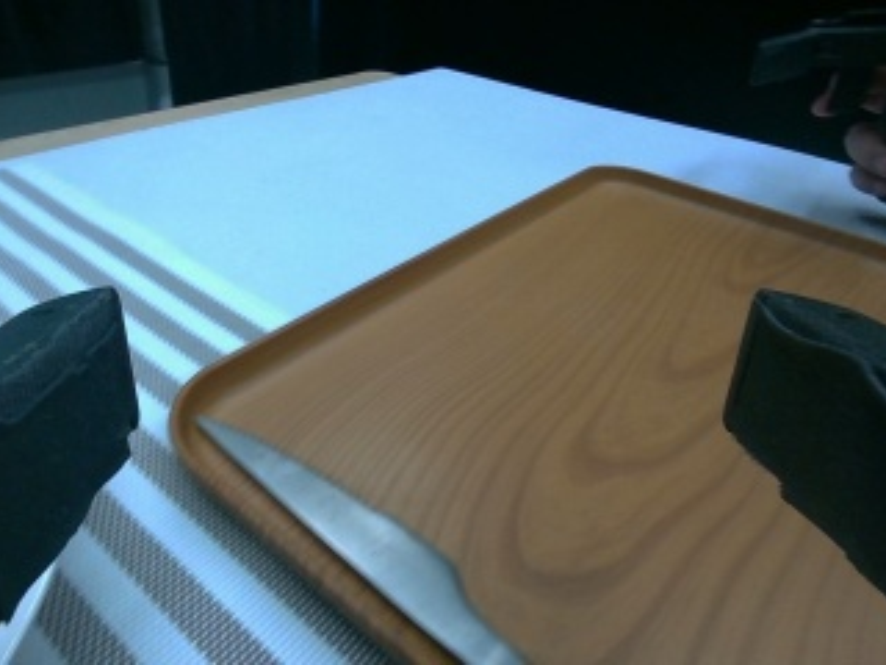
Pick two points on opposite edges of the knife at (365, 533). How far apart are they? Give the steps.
True span ≈ 1.8 cm
Opposite edges: (343, 559), (383, 513)
Apparent span = √((383 − 343)² + (559 − 513)²) = 61 px
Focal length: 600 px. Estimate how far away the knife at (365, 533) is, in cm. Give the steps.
Depth = focal length × true span ÷ apparent span = 600 × 1.8 ÷ 61 = 17.7 cm
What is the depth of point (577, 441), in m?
0.214
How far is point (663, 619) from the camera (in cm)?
16.1
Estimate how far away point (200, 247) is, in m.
0.314
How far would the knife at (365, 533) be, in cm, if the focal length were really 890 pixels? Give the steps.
Depth = focal length × true span ÷ apparent span = 890 × 1.8 ÷ 61 = 26.3 cm
